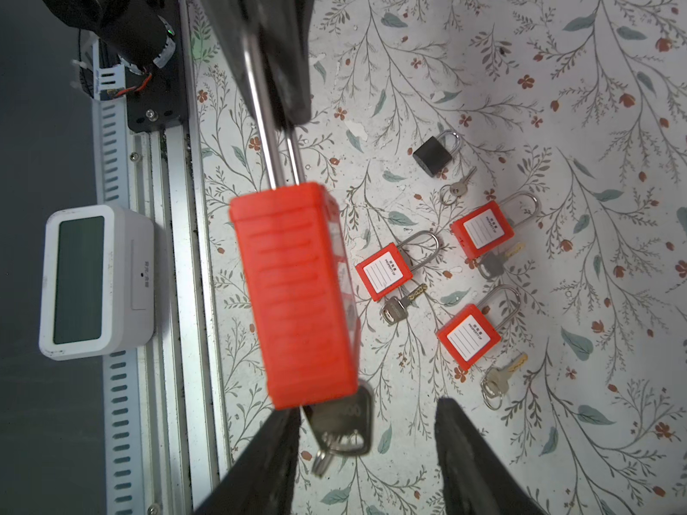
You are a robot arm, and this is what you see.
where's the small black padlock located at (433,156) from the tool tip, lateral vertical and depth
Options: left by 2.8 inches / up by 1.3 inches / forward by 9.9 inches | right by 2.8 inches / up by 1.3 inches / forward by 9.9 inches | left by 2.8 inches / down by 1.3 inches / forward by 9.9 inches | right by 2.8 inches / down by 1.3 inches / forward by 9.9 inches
right by 2.8 inches / up by 1.3 inches / forward by 9.9 inches
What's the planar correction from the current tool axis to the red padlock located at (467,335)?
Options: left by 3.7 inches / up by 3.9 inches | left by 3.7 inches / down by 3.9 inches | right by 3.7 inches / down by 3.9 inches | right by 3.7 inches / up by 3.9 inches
right by 3.7 inches / down by 3.9 inches
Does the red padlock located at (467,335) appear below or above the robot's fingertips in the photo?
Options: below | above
above
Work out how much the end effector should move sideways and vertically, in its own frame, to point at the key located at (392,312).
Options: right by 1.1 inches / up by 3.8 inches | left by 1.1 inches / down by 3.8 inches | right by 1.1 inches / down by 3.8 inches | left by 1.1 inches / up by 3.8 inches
right by 1.1 inches / down by 3.8 inches
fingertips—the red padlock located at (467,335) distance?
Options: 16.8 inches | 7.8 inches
7.8 inches
